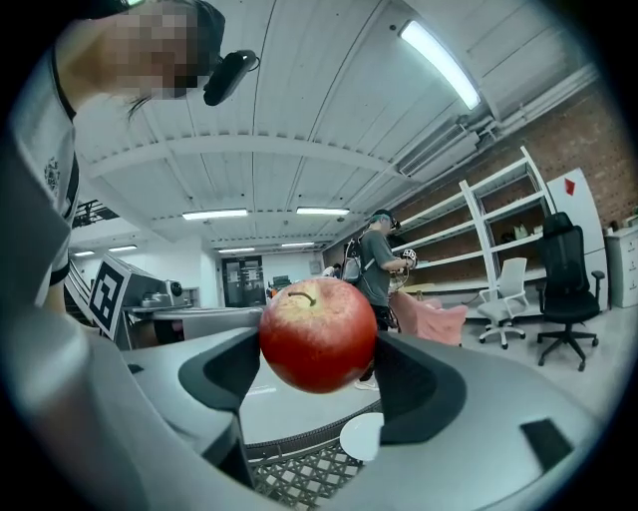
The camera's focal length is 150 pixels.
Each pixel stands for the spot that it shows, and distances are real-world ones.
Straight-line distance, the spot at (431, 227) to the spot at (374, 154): 170.1 cm.
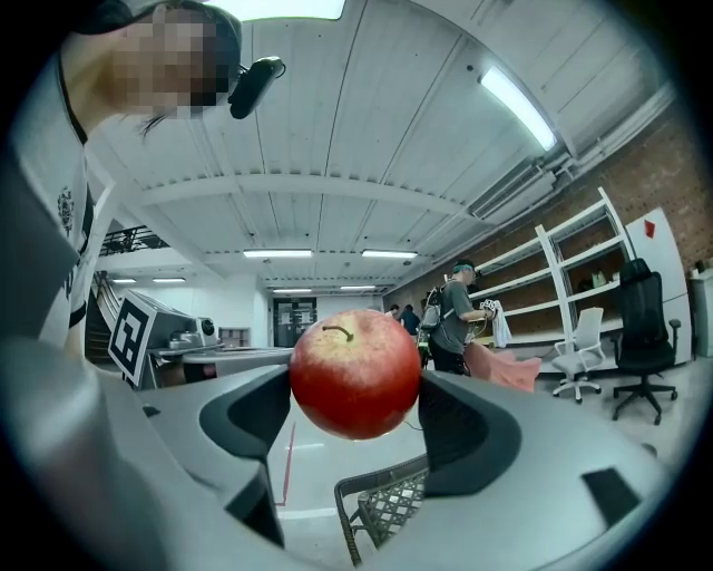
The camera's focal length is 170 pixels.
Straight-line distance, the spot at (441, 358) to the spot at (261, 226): 295.4 cm.
